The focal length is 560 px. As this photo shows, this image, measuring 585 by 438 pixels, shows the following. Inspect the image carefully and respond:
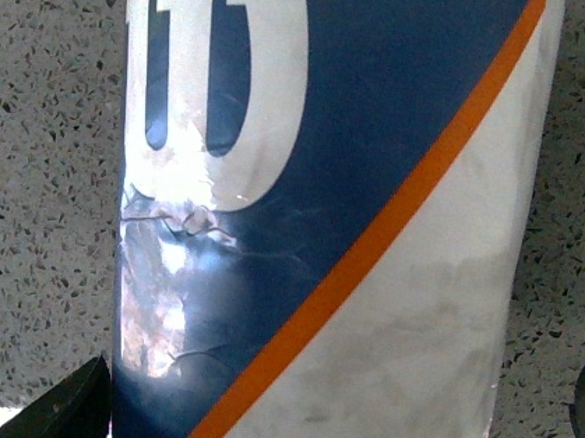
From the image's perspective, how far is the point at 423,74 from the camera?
7.0 centimetres

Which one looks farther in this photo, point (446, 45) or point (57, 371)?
point (57, 371)

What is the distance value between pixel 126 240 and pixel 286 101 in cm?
3.3

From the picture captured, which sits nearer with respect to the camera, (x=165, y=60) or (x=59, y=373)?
(x=165, y=60)

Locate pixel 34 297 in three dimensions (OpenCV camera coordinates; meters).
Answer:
(-0.077, 0.023, 0.162)

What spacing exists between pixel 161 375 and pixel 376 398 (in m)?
0.031

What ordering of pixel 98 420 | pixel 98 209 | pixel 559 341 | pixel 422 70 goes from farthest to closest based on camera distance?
1. pixel 98 209
2. pixel 559 341
3. pixel 98 420
4. pixel 422 70

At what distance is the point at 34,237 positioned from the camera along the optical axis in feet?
0.526

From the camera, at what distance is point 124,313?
0.084 metres

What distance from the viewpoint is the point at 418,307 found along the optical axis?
0.241 feet

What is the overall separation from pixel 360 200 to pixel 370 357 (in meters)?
0.021

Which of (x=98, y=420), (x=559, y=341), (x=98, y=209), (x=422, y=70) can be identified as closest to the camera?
(x=422, y=70)

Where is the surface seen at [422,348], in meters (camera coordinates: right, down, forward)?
(0.018, 0.018, 0.075)

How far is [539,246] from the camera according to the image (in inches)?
5.25

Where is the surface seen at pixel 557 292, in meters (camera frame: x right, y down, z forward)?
(0.064, 0.018, 0.133)

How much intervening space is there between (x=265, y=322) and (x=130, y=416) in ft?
0.093

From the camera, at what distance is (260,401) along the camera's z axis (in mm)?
74

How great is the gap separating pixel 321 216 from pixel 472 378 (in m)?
0.032

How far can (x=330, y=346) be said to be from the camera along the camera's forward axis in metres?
0.073

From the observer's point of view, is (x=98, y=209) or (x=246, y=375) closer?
(x=246, y=375)

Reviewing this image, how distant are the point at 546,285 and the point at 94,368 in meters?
0.104

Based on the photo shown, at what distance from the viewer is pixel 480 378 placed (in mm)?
79

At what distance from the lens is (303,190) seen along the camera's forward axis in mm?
71
